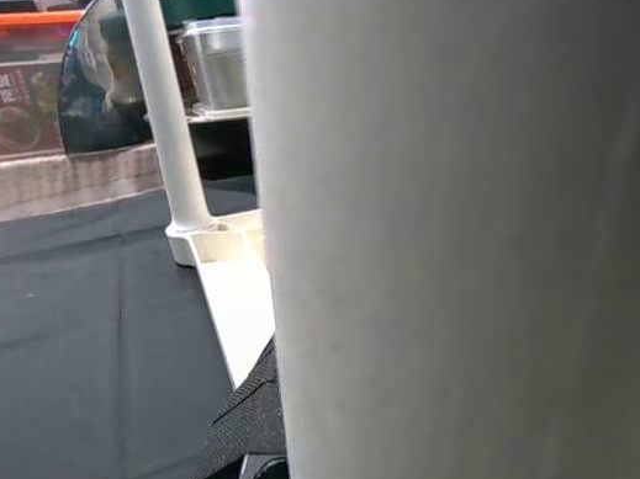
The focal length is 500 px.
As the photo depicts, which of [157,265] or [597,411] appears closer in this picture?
[597,411]

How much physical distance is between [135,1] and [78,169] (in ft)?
2.256

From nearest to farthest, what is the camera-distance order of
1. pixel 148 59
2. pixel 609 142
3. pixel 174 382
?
1. pixel 609 142
2. pixel 174 382
3. pixel 148 59

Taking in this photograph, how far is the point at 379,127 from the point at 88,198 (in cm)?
112.8

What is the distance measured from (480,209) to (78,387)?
364mm

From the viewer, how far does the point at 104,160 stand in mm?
1044

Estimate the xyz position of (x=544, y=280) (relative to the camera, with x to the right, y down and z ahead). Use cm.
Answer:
(1.9, 0.4, 4.2)

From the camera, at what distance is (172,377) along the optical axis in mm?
343

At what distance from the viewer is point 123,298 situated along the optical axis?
0.449m

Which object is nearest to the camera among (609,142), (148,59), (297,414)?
(609,142)

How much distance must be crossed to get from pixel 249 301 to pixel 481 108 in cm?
35.0

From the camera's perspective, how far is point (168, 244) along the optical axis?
1.818 feet

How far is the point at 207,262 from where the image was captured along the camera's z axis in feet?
1.464

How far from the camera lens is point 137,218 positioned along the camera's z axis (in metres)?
0.632

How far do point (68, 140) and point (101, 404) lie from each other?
0.839 metres

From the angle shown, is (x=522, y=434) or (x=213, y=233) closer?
(x=522, y=434)

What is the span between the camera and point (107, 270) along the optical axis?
0.507 meters

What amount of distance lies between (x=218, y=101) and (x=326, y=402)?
0.785 m

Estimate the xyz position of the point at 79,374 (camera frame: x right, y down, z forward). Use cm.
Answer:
(-16.9, 9.5, 35.4)

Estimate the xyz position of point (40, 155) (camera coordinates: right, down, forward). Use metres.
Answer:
(-0.564, -0.168, 1.033)

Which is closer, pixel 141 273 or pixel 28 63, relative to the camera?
pixel 141 273

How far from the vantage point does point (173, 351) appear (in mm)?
371

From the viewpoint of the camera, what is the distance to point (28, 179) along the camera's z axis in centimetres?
101.3
